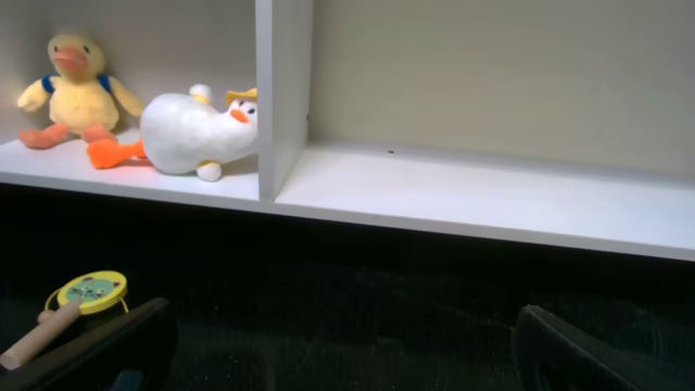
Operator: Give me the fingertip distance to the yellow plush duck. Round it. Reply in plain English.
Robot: approx 17 in
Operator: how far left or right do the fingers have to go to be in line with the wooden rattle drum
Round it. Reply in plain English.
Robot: 9 in to the left.
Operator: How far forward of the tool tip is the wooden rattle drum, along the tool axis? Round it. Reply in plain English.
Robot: Approximately 5 in.
